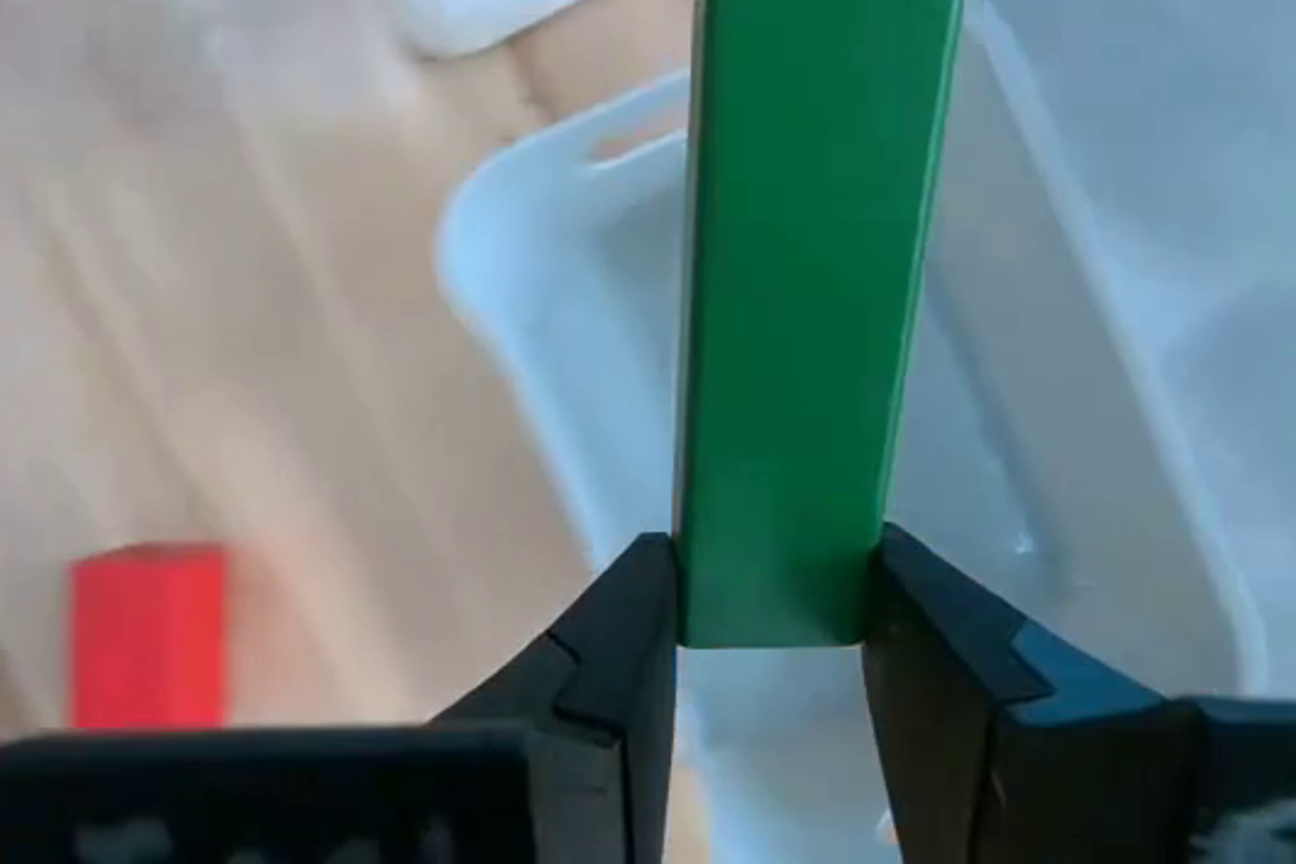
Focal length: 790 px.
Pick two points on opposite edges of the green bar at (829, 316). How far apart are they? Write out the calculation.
Real size ~ 2.4 cm
Endpoints: (686, 308), (910, 321)
Size in the image = sqrt((910 - 686)**2 + (321 - 308)**2) = 224 px
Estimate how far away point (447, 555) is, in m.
0.256
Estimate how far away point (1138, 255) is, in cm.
27.7
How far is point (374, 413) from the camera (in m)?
0.254
